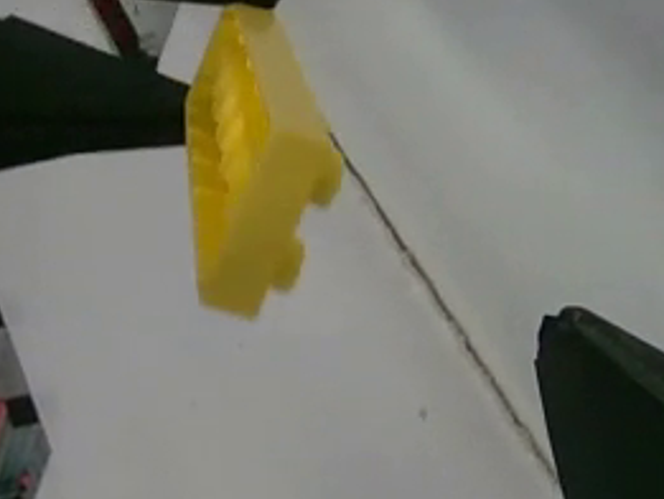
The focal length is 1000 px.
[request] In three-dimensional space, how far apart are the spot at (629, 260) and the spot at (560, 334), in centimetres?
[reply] 23.1cm.
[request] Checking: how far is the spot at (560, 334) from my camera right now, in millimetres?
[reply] 142mm.
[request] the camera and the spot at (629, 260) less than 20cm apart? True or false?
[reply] False.
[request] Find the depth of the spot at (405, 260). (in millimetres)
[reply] 456mm.
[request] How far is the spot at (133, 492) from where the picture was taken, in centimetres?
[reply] 75.1cm.
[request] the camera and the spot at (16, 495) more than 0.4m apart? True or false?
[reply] True.
